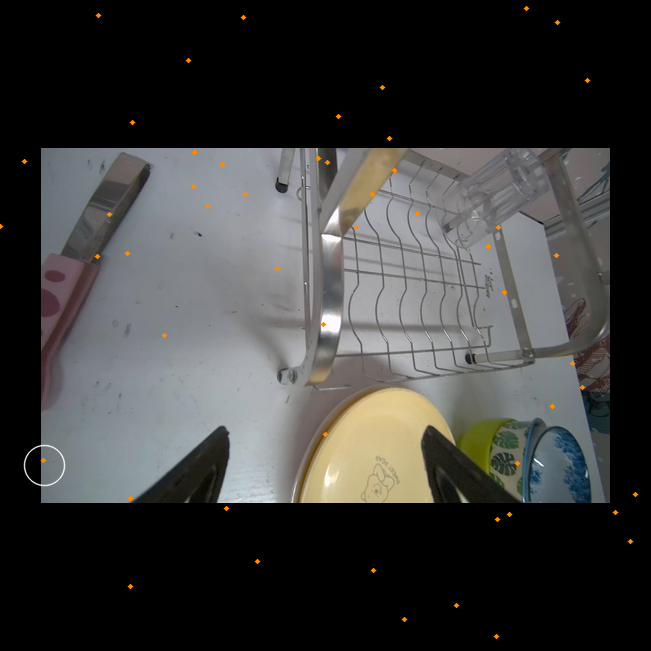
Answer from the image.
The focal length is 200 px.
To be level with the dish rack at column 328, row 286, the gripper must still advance 32 mm.
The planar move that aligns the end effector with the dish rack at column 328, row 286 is 3 mm right and 58 mm up.
